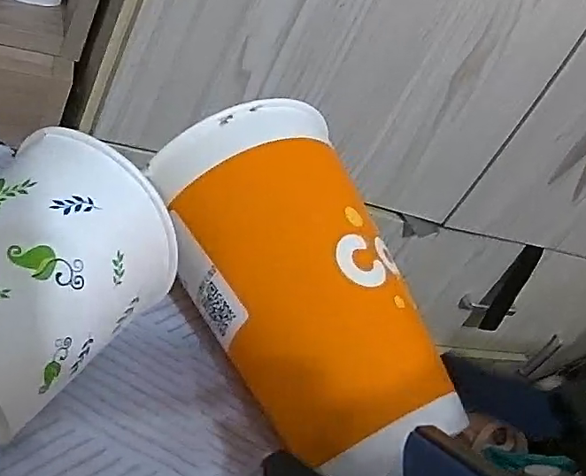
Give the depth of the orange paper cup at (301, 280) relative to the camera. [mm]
217 millimetres
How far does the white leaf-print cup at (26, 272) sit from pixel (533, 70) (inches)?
21.5 inches
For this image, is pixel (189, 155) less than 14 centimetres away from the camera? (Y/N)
N
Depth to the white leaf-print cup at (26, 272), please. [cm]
16.3 centimetres
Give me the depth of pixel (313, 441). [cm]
20.9 centimetres
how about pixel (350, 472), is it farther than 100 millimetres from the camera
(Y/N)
Y
